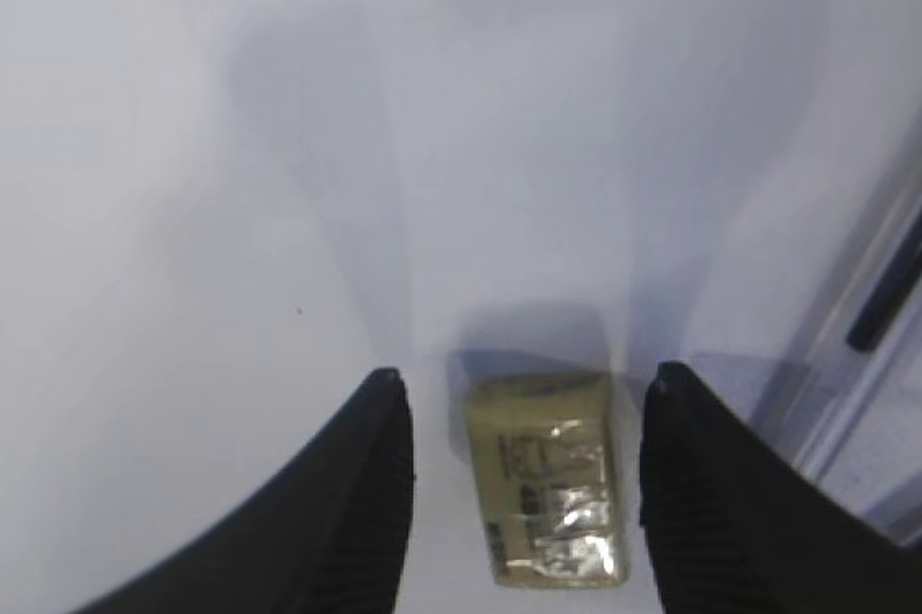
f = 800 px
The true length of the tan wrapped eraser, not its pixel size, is 3 centimetres.
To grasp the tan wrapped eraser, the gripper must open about 2 centimetres.
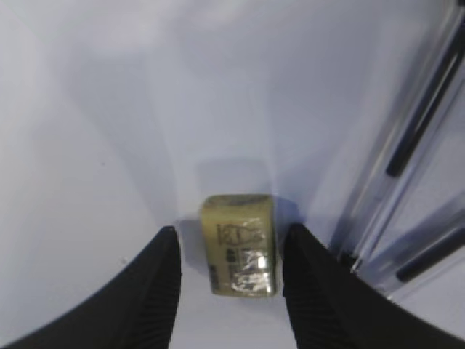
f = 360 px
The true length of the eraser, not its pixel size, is 3 centimetres.
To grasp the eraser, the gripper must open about 2 centimetres.
